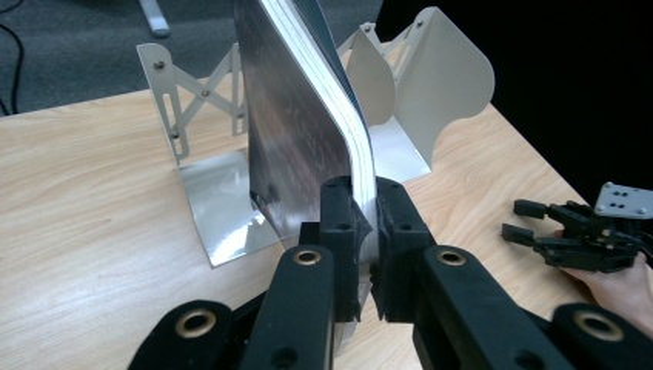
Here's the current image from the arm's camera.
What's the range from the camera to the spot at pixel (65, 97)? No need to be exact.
It's roughly 114 cm from the lens.
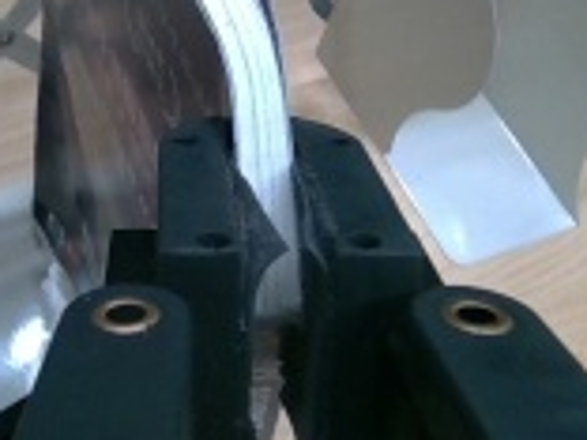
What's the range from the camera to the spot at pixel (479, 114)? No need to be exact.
It's roughly 50 cm from the lens.
